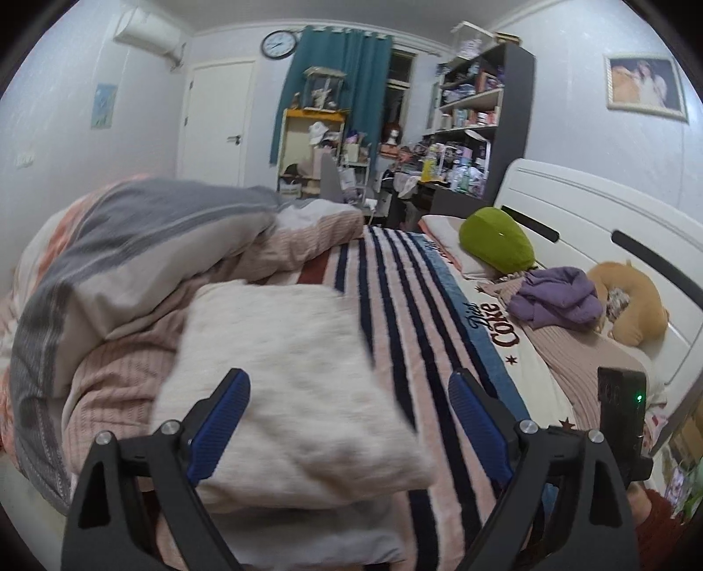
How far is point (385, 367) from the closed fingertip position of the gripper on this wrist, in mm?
396

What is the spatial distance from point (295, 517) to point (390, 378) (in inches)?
12.64

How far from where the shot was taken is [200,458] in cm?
6.5

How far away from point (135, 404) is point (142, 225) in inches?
8.94

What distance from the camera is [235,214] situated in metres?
0.471

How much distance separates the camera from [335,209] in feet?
3.153

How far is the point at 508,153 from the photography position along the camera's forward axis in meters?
1.319

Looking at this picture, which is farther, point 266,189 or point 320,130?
point 320,130

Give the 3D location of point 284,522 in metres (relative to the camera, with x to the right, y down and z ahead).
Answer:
(-0.065, 0.222, 0.188)

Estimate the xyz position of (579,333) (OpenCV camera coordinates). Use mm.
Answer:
(676, 111, 572)

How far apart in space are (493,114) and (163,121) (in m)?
3.244

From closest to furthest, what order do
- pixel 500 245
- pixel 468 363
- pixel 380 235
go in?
pixel 468 363, pixel 500 245, pixel 380 235

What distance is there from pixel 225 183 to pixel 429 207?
8.015 feet

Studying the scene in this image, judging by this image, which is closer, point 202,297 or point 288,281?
point 202,297

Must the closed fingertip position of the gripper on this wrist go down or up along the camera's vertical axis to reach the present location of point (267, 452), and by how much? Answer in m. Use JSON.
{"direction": "down", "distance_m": 0.059}

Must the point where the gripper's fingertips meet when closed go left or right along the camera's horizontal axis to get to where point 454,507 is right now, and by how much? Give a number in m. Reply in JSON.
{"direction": "right", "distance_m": 0.141}

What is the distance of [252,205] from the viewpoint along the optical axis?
569 mm

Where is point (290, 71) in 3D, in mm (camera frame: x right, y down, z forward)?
(-648, -2437, 2107)

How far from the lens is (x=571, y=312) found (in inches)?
22.29

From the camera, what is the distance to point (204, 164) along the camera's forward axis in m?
2.638

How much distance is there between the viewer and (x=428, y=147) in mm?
2501

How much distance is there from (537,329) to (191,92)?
12.754 feet

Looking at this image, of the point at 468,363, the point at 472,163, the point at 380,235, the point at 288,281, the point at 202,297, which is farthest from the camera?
the point at 472,163

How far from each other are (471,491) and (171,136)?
3.754 metres

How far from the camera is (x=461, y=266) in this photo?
3.392ft

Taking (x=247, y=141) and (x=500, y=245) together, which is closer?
(x=500, y=245)

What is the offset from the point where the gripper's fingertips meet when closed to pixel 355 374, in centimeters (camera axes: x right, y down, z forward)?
(0.4, 2.7, 7.5)
